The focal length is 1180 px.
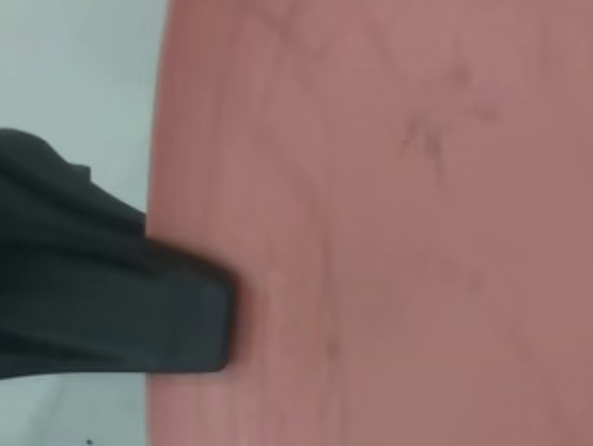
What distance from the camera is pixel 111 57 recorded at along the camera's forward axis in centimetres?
61.0

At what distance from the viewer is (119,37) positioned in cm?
61.1

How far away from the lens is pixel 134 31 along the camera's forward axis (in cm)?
60.3

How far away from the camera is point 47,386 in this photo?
0.54 m

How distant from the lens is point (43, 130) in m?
0.63
